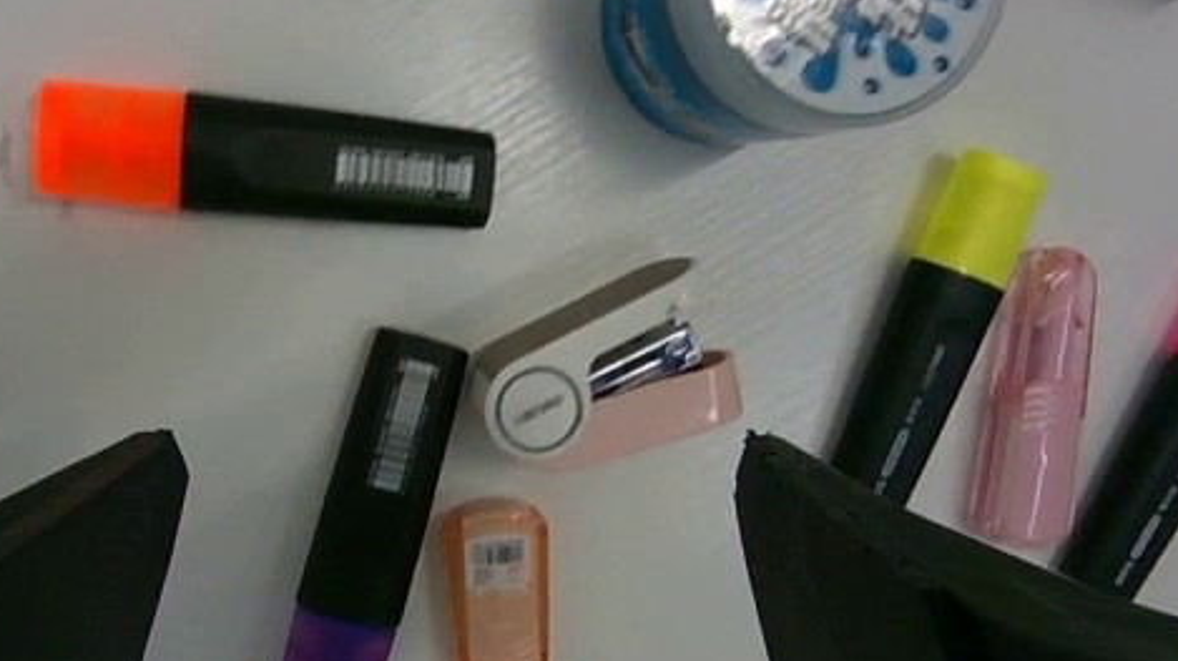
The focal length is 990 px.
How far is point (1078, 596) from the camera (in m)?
0.085
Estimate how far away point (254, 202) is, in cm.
22.8
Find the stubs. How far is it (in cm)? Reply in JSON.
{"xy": [501, 649], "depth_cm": 25.4}
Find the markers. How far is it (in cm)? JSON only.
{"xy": [259, 154], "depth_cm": 22.4}
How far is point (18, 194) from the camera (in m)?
0.230
